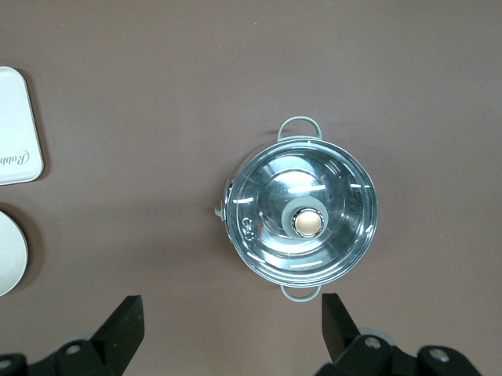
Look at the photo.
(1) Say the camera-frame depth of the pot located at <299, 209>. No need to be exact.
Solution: 43 cm
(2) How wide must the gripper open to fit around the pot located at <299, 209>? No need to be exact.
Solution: 24 cm
